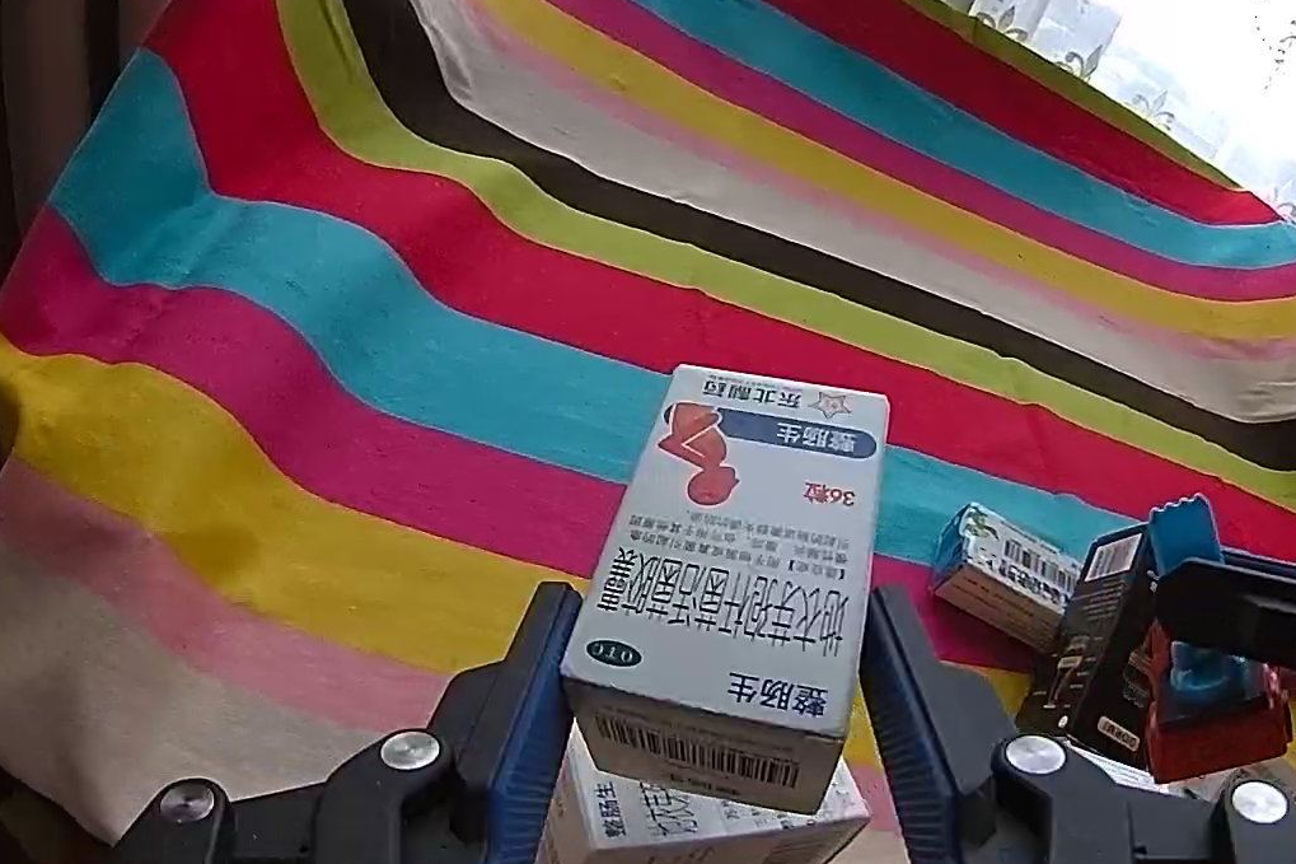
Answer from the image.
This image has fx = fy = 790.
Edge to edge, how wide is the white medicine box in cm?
3.9
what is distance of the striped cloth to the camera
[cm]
34.6
